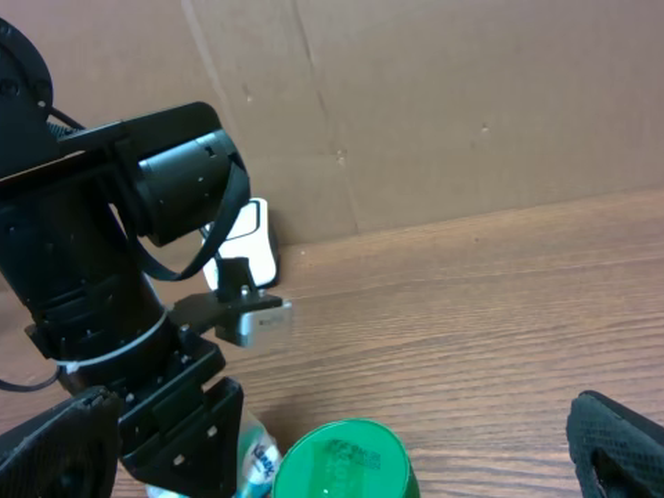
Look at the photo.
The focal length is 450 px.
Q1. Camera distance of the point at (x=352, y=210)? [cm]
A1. Its depth is about 64.7 cm.

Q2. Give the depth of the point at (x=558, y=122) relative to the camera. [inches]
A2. About 20.7 in from the camera.

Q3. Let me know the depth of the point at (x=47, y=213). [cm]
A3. The point at (x=47, y=213) sits about 20.5 cm away.

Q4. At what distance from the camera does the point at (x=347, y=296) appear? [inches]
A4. Roughly 20.0 in from the viewpoint.

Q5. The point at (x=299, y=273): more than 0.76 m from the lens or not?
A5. no

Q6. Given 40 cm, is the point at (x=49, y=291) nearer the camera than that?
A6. yes

